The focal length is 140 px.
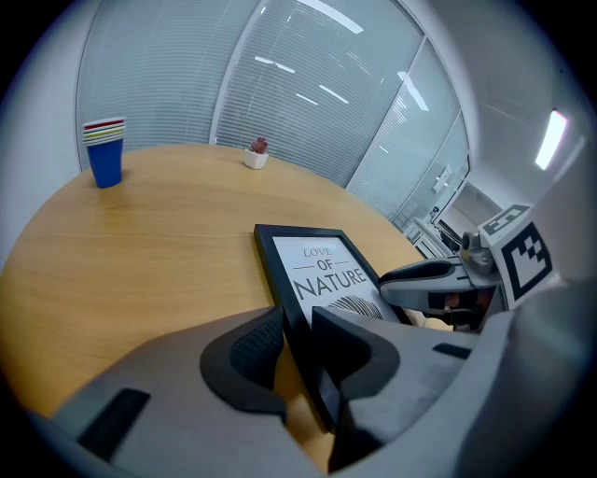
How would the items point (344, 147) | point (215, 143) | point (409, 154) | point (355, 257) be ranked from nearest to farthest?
point (355, 257)
point (215, 143)
point (344, 147)
point (409, 154)

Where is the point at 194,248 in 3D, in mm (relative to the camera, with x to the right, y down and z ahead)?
(-103, 9, 122)

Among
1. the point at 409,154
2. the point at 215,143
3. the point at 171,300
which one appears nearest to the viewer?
the point at 171,300

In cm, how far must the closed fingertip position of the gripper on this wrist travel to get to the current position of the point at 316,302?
2.9

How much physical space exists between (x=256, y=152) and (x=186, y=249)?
33.9cm

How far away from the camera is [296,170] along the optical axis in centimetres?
56.3

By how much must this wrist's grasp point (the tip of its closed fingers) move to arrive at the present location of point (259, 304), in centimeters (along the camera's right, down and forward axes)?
(-4.0, 0.2, 0.1)

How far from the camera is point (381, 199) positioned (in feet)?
4.805

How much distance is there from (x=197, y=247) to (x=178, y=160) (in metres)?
0.316

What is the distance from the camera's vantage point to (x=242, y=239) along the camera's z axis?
0.158 meters

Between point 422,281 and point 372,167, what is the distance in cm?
136.3

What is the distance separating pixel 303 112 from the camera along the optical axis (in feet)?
2.307

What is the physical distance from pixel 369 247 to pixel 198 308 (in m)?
0.291

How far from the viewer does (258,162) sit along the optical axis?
360 millimetres

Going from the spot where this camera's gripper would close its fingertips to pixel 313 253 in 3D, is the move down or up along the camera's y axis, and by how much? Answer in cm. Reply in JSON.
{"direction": "up", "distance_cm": 3.6}

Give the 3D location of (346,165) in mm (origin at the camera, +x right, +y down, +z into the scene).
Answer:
(409, -622, 1062)

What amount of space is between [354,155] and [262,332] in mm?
1298

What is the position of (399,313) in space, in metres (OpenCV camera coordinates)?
(0.133, 0.096, 0.148)

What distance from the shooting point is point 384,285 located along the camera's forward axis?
0.494 ft

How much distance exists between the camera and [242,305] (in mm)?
104

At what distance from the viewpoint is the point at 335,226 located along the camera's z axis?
0.280 metres

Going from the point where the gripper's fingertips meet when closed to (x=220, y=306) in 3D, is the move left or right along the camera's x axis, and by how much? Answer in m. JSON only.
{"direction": "left", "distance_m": 0.068}

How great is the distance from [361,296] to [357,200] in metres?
0.549

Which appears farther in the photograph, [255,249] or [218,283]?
[255,249]

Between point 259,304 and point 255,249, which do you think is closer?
point 259,304

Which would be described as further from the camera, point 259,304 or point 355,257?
point 355,257

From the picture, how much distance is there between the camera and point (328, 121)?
0.779 m
